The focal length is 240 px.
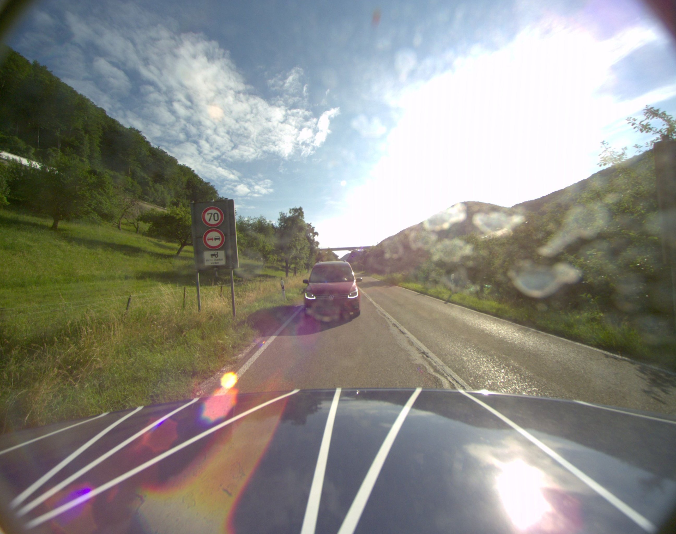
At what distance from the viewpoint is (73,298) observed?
1079 centimetres

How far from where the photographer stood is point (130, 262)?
1986 cm

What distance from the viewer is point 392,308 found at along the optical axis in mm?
9162

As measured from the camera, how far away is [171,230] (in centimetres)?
2574

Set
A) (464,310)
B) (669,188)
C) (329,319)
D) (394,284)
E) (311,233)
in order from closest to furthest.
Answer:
1. (669,188)
2. (329,319)
3. (464,310)
4. (394,284)
5. (311,233)

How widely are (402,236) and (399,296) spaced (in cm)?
1775

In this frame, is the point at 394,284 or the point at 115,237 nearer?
the point at 394,284

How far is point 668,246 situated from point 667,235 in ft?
0.64

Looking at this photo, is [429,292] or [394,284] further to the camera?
[394,284]

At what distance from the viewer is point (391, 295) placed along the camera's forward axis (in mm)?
12882

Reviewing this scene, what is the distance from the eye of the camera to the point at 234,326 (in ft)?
20.3

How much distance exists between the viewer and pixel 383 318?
7.49 metres

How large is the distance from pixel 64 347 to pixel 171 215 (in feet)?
88.1

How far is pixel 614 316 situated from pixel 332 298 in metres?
6.53

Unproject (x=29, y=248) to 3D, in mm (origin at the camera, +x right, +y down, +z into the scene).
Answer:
(-20233, -1382, 15493)

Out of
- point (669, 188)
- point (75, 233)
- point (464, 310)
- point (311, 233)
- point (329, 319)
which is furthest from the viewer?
point (311, 233)

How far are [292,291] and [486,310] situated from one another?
10708mm

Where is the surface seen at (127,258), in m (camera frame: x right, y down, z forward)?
(-18.44, -0.96, 20.69)

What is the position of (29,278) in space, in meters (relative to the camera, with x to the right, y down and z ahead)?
(-14.48, 0.41, 11.08)

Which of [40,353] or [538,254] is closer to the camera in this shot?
[40,353]

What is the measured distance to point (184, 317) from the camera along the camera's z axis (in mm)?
8024

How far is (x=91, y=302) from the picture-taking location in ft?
34.5

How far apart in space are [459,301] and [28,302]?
17207 millimetres
